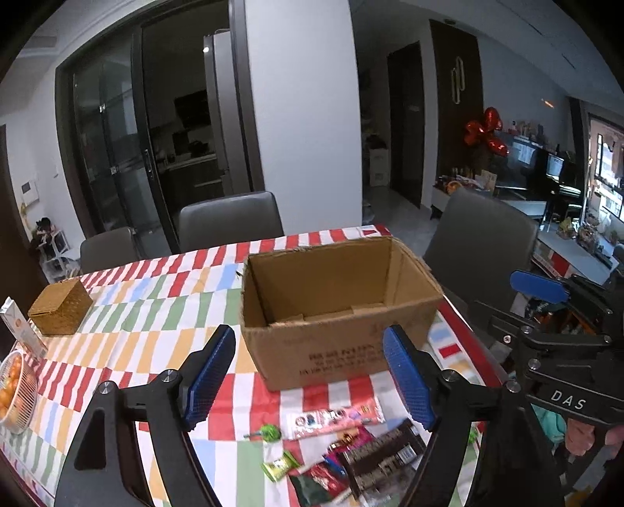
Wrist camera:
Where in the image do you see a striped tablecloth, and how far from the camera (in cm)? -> (155, 312), 47 cm
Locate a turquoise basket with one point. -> Not in view
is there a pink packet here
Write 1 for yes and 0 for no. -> 1
